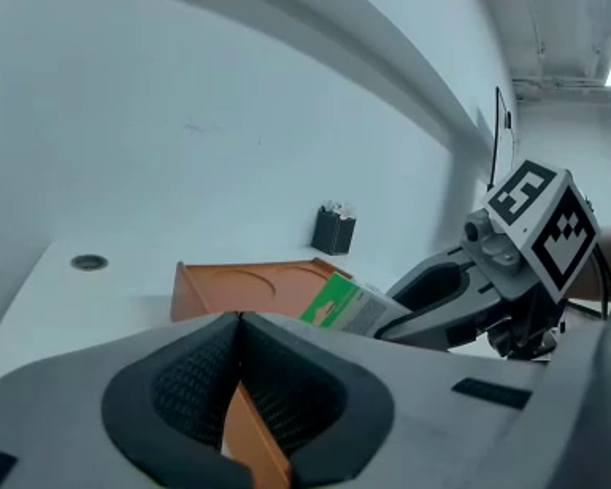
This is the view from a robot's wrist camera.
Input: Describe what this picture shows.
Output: Two grippers with dark fingers are at a white table, one of them at a green and white box by an orange-brown tray, with a small black container standing behind.
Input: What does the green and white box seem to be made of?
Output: It seems to be made of cardboard.
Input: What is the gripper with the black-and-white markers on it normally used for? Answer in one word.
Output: Grasping
Input: Depth of the orange box at x=251, y=283 from the viewer? No need to be exact. Write numbers in words.
Output: Thirty-five centimetres.
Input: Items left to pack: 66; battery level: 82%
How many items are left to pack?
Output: There are 66 items left to pack.
